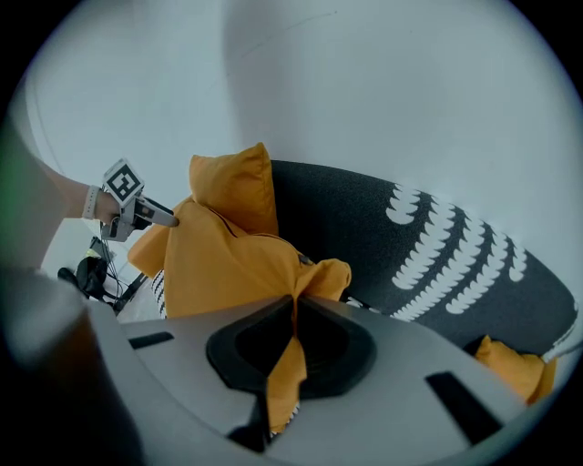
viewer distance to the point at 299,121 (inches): 10
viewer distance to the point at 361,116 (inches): 7
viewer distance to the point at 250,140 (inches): 15
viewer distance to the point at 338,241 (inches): 11
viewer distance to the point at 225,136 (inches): 17
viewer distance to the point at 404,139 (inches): 6
